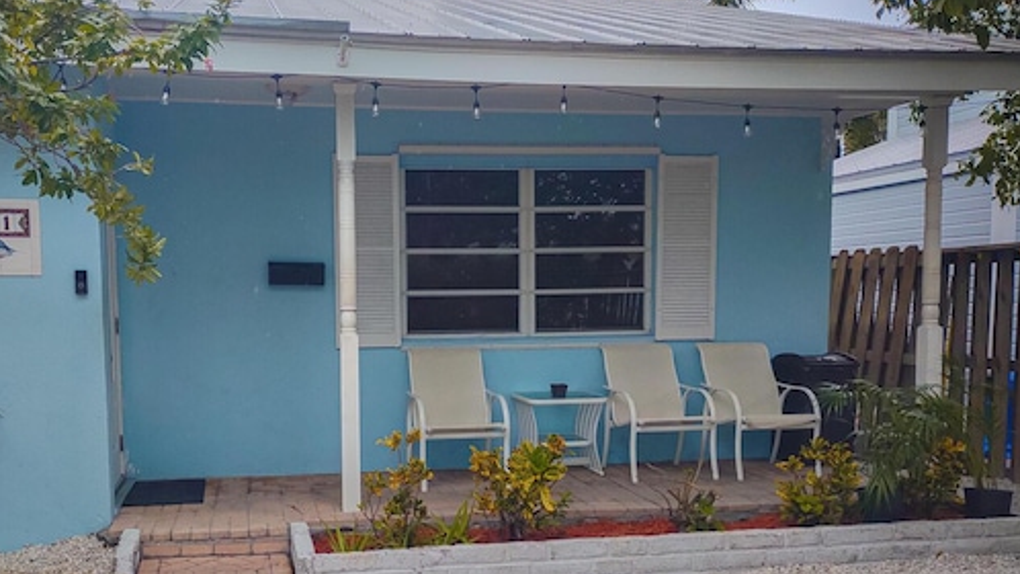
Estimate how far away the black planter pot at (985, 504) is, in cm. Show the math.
Opposite edges: (963, 502), (1012, 502)
True span ≈ 27.1 cm
Span in pixels = 1012 − 963 = 49 px
Focal length ≈ 990 px
Distance from the camera = focal length × true span / span in pixels = 990 × 27.1 / 49 = 547.5 cm
